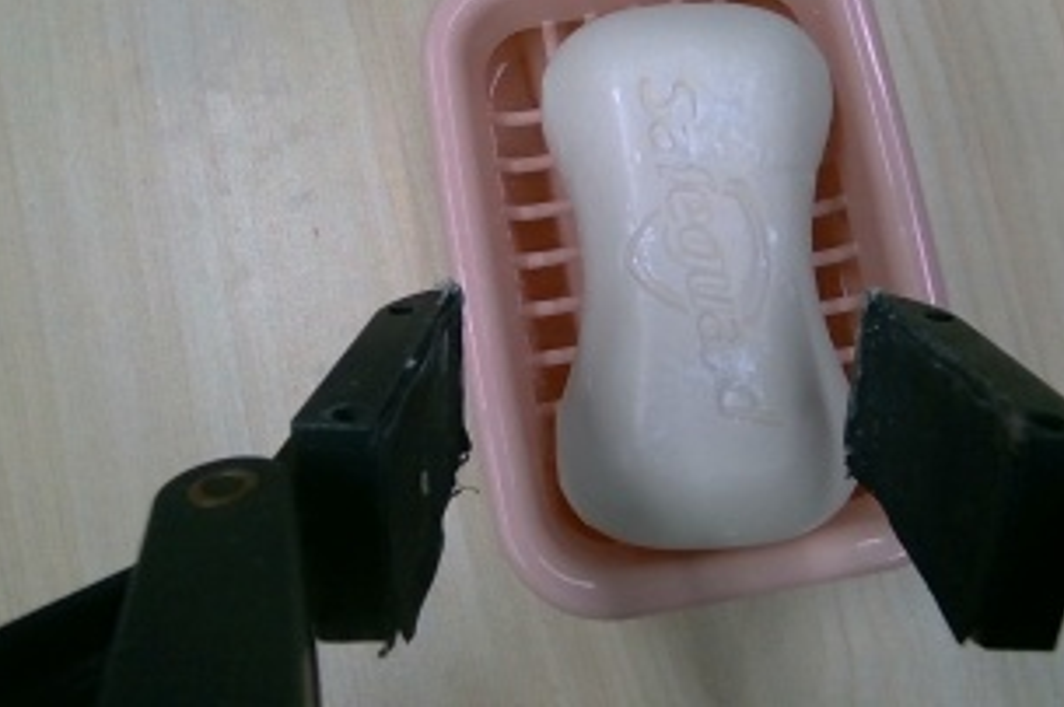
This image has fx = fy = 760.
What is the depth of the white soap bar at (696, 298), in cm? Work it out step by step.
True span: about 9.1 cm
Edge pixels: (685, 4), (707, 546)
Span in the image = sqrt((707 - 685)^2 + (546 - 4)^2) = 542 px
Distance = focal length * true span / span in the image = 760 * 9.1 / 542 = 12.8 cm
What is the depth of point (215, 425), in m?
0.17
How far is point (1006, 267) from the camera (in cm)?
16.8
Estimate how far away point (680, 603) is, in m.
0.13
